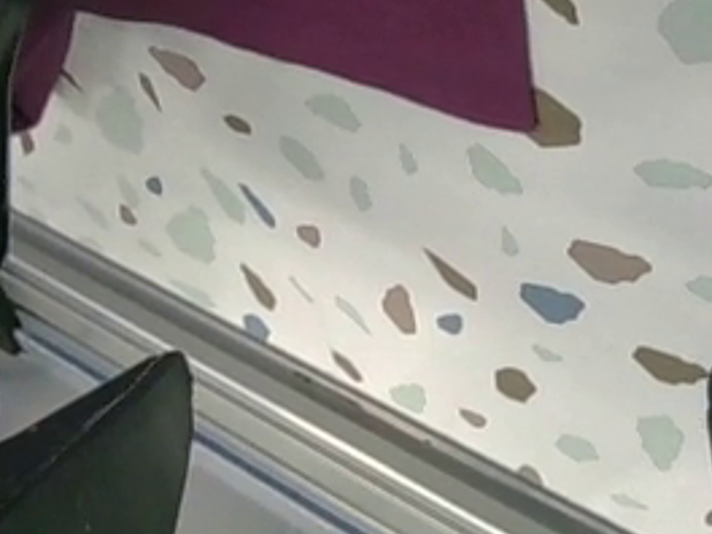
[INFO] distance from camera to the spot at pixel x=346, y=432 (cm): 38.5
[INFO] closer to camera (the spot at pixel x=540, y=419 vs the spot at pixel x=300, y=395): spot at pixel x=540, y=419
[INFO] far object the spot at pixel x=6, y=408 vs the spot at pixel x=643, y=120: spot at pixel x=6, y=408
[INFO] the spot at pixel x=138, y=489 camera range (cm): 12.6
